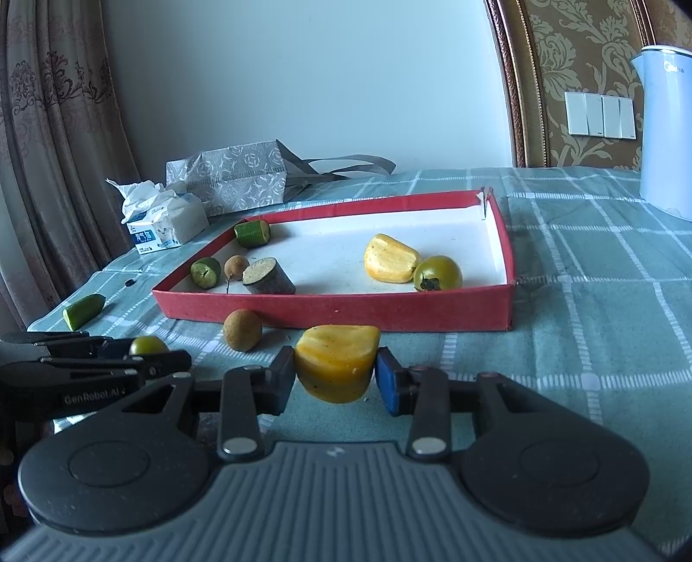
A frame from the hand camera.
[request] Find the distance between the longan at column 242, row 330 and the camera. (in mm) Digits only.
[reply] 222
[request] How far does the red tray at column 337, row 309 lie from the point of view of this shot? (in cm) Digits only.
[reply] 21.3
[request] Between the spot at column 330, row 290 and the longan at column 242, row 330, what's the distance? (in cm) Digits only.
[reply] 8.7
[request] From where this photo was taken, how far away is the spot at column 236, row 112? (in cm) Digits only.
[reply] 82.5
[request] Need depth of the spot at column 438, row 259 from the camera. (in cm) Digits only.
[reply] 21.5
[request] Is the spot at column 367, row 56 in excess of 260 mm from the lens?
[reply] yes
